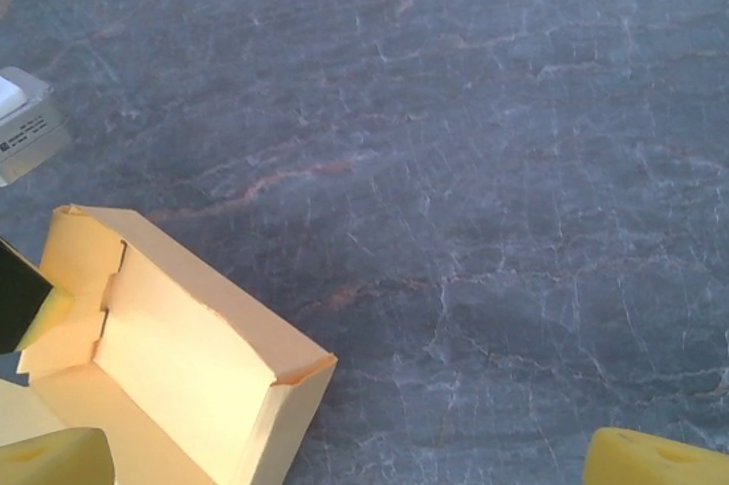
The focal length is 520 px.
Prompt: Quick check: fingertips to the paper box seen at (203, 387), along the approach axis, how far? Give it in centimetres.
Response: Approx. 14.1 centimetres

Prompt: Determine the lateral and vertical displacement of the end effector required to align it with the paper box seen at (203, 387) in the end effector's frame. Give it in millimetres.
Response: Left: 74 millimetres and down: 104 millimetres

